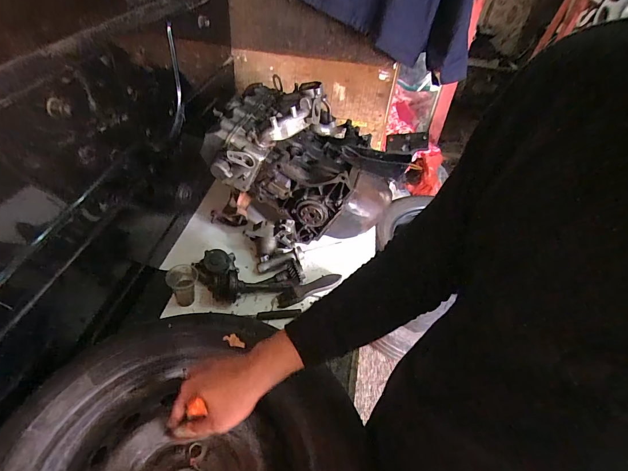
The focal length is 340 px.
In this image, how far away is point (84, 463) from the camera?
0.47m

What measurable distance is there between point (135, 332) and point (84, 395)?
0.359 ft

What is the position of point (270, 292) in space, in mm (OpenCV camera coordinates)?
(-111, 145, 844)

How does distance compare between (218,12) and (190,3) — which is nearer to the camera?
(190,3)

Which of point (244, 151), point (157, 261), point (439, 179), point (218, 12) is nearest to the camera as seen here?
point (244, 151)

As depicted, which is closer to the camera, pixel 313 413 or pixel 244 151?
pixel 313 413

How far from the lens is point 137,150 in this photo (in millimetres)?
798

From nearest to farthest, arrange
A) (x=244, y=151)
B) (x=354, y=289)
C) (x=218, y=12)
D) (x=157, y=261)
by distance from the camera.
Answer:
(x=354, y=289) < (x=244, y=151) < (x=157, y=261) < (x=218, y=12)

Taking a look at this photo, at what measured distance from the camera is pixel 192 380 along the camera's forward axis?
15.81 inches

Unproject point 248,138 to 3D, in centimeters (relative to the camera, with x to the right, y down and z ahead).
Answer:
(-15.7, -23.2, 80.7)

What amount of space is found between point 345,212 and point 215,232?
40.0 centimetres

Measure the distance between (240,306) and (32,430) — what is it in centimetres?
44.4

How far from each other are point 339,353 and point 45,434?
0.41 metres

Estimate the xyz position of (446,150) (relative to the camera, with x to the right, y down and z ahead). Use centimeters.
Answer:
(96.4, -62.0, 251.4)

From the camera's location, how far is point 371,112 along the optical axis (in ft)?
3.78

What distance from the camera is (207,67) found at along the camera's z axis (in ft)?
3.80

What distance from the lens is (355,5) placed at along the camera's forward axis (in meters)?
0.91

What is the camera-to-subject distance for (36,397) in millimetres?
472

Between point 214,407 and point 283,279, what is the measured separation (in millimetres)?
485

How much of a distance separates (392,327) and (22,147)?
972mm

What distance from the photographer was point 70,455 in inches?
18.22

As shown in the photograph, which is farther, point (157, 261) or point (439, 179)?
point (439, 179)

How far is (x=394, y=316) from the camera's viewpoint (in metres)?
0.44
